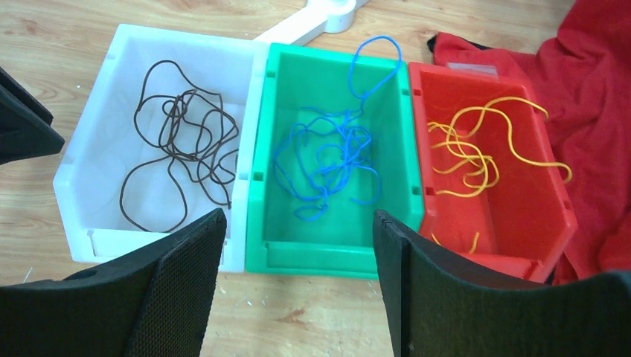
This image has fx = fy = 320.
1. Turned upside down by a half turn, would the image show the red garment at <577, 71> in its right half?
no
2. Is the claim 'the white plastic bin at <219, 61> is not on the right side of the photo' correct?
yes
